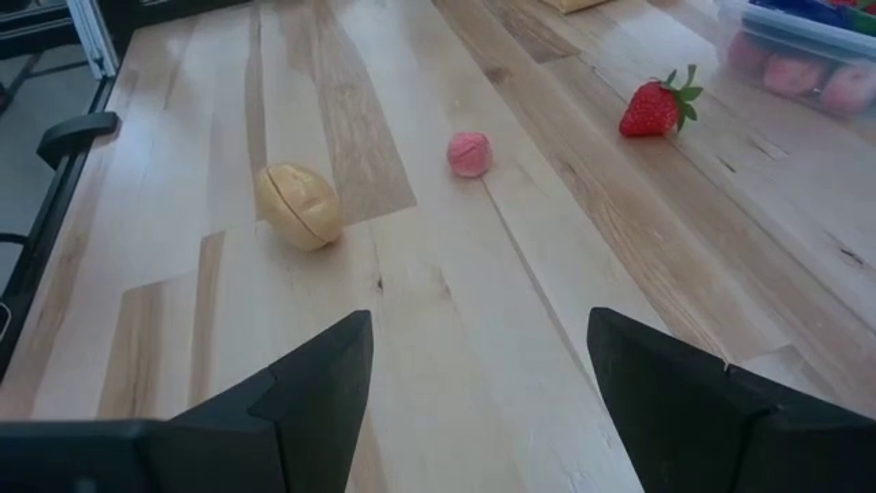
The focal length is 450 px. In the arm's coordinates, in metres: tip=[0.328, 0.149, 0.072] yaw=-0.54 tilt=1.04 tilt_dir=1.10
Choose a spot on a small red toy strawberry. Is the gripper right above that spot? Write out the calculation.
Small red toy strawberry: pixel (659, 110)
Where the gripper would land: (487, 437)
Error right in the image ≈ 0.117 m
Error up in the image ≈ 0.183 m
Image right, in the arm's axes = (cos(yaw), sin(yaw)) = (cos(-0.54), sin(-0.54)) = (0.858, -0.514)
Image up, in the arm's axes = (-sin(yaw), cos(yaw)) = (0.514, 0.858)
Move = error right × image right + error up × image up = 0.117 × (0.858, -0.514) + 0.183 × (0.514, 0.858) = (0.194, 0.097) m
Target = tip + move = (0.328, 0.149) + (0.194, 0.097) = (0.522, 0.246) m
Length of the move = √(0.194² + 0.097²) = 0.217 m
Lined up (within 0.02 m)? 0.217 ≥ 0.02, so no
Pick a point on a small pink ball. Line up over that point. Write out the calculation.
Small pink ball: pixel (470, 152)
Where the gripper would land: (487, 437)
Error right in the image ≈ 0.000 m
Error up in the image ≈ 0.162 m
Image right, in the arm's axes = (cos(yaw), sin(yaw)) = (cos(-0.54), sin(-0.54)) = (0.858, -0.514)
Image up, in the arm's axes = (-sin(yaw), cos(yaw)) = (0.514, 0.858)
Move = error right × image right + error up × image up = 0.000 × (0.858, -0.514) + 0.162 × (0.514, 0.858) = (0.083, 0.139) m
Target = tip + move = (0.328, 0.149) + (0.083, 0.139) = (0.411, 0.288) m
Length of the move = √(0.083² + 0.139²) = 0.162 m
Lined up to begin with (within 0.02 m)? 0.162 ≥ 0.02, so no
